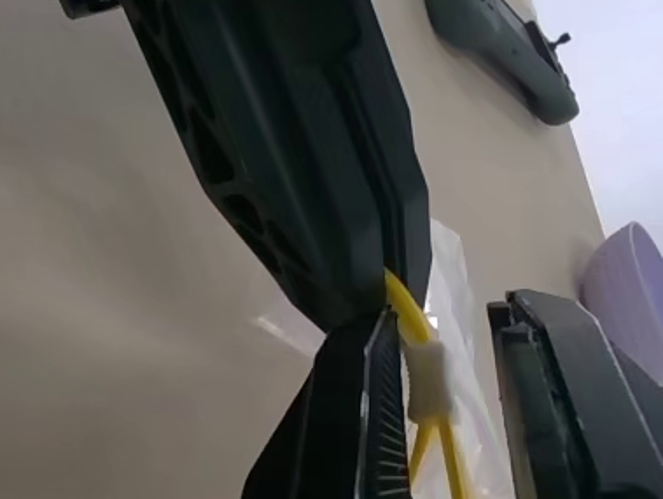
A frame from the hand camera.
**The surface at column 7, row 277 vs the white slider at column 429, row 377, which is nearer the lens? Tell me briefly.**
The white slider at column 429, row 377 is nearer.

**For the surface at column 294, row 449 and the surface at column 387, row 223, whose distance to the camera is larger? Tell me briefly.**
The surface at column 387, row 223 is more distant.

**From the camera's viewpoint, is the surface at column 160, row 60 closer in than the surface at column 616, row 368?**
No

